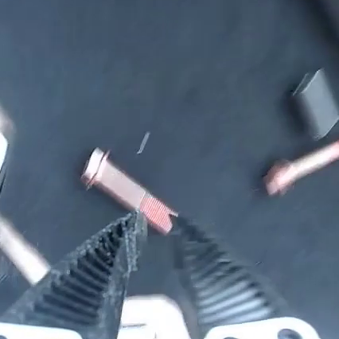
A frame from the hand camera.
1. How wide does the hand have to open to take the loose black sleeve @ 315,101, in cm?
About 2.4 centimeters
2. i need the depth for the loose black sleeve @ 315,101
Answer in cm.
About 24.9 centimeters
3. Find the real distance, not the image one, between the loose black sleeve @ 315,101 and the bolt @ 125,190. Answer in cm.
About 14.7 centimeters
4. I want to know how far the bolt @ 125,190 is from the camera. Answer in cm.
About 26.6 centimeters
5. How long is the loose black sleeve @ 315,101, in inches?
About 1.7 inches
